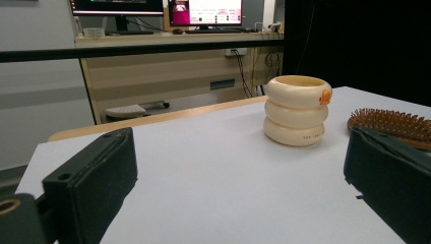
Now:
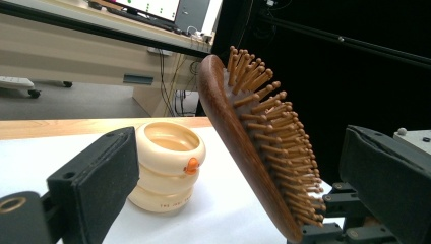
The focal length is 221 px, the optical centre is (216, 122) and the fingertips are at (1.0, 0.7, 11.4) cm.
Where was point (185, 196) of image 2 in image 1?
[321, 130]
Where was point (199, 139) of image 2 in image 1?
[322, 81]
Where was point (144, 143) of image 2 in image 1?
[280, 86]
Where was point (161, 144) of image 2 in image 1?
[294, 84]
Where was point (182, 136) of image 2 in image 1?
[307, 80]
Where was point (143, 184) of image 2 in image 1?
[284, 121]
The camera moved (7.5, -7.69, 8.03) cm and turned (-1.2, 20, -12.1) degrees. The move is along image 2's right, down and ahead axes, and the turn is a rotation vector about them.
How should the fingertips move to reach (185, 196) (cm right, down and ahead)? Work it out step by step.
Same point in image 1: (321, 130)
Lens distortion: small
With the camera's turn undone = (321, 130) rotated by (1.2, -20, 12.1) degrees = (234, 137)
Disparity in y = 137 - 196 = -59 px
Pixels from centre = 137 - 122 = 15 px
Depth = (focal length * move down - pixels from centre * move ahead) / disparity = (221 * (-7.69) - 15 * 8.03) / (-59) = (-1699.49 - 120.45) / (-59) = -1819.94 / (-59) = 30.8 cm
Right of the camera = (x - centre x) * depth / focal length = (185 - 216) * 30.8 / 221 = -4.3 cm
Down from the camera = (y - centre y) * depth / focal length = (196 - 122) * 30.8 / 221 = 10.3 cm
From the fingertips = (right, down, depth) - fingertips = (-4.3, 10.3, 30.8) - (1.0, 0.7, 11.4) = (-5.3, 9.6, 19.4) cm
Between the fingers? no
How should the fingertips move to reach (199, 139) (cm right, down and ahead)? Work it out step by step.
Same point in image 1: (322, 81)
Lens distortion: small
With the camera's turn undone = (322, 81) rotated by (1.2, -20, 12.1) degrees = (244, 94)
Disparity in x = 244 - 199 = 45 px
Pixels from centre = 244 - 216 = 28 px
Depth = (focal length * move right - pixels from centre * move ahead) / disparity = (221 * 7.5 - 28 * 8.03) / 45 = (1657.5 - 224.84) / 45 = 1432.66 / 45 = 31.8 cm
Right of the camera ≈ -2.4 cm
Down from the camera ≈ 2.6 cm
From the fingertips = (right, down, depth) - fingertips = (-2.4, 2.6, 31.8) - (1.0, 0.7, 11.4) = (-3.4, 1.9, 20.4) cm
Between the fingers? no
